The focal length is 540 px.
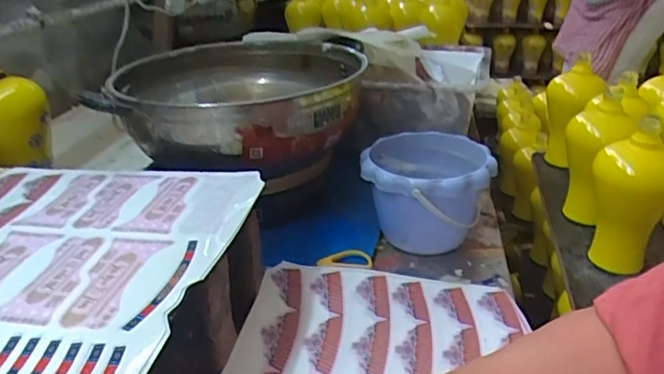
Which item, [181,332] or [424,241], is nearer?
[181,332]

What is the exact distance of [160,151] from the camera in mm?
642

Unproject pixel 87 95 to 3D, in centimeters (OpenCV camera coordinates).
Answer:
(-25.2, -9.4, 56.0)

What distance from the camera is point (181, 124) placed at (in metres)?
0.585

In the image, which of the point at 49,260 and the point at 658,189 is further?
the point at 658,189

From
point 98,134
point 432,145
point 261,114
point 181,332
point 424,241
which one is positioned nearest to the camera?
point 181,332

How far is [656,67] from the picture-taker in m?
2.477

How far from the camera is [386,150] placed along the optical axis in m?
0.718

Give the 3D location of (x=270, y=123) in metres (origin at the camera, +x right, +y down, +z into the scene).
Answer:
(-0.067, -0.069, 0.593)

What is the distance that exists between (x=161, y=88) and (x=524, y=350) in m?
0.683

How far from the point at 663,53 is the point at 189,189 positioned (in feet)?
8.287

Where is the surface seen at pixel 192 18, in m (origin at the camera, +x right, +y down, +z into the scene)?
(-0.342, -0.414, 1.336)

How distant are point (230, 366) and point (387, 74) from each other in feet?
1.822

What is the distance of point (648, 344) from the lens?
0.293m

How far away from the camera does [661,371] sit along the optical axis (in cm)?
28.9

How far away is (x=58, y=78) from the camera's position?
1.178 metres

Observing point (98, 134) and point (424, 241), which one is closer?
point (424, 241)

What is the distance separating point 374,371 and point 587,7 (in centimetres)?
185.1

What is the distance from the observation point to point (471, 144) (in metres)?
0.707

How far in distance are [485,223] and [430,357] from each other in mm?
275

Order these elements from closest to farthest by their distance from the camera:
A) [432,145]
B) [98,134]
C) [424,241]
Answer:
[424,241]
[432,145]
[98,134]

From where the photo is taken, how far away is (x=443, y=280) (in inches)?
24.27

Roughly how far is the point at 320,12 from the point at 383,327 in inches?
56.49
